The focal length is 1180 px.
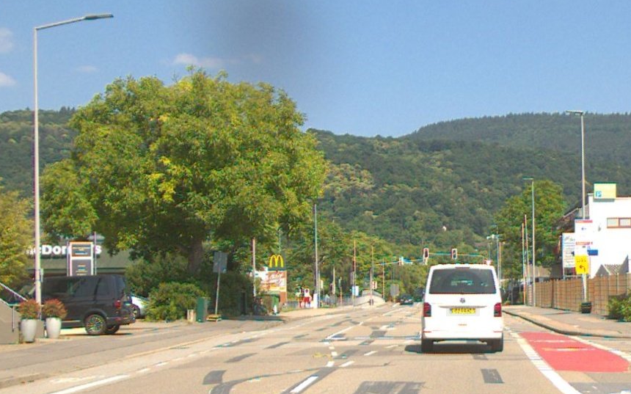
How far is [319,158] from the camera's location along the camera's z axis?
6200 cm

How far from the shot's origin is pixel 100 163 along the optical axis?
56.3m

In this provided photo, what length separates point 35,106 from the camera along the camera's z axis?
126 ft

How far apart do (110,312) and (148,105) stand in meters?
17.8

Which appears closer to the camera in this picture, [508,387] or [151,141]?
[508,387]

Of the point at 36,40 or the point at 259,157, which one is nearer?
the point at 36,40

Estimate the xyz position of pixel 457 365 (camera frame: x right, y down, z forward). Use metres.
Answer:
(2.79, 3.17, 23.20)

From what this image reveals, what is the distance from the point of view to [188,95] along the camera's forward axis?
5638 centimetres

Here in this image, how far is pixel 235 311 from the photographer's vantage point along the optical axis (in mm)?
62962

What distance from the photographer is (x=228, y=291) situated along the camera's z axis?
199 ft

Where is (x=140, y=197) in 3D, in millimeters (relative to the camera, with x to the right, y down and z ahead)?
(-7897, 80, 55741)

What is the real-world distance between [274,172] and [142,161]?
19.9 feet

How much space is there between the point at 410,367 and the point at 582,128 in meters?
35.2

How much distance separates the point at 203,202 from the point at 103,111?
7609 mm

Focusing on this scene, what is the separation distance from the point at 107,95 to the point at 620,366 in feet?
131

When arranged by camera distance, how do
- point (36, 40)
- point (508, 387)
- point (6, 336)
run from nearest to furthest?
point (508, 387), point (6, 336), point (36, 40)

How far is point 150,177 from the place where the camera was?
57.5 metres

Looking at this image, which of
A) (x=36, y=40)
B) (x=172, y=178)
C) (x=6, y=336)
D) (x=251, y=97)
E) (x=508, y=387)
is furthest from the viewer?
(x=251, y=97)

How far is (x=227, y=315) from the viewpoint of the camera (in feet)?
199

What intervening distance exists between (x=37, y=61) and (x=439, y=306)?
1802cm

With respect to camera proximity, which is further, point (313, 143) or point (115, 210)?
point (313, 143)

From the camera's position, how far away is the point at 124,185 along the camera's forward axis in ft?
183

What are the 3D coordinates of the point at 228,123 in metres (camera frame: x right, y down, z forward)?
(-3.93, -3.16, 55.64)
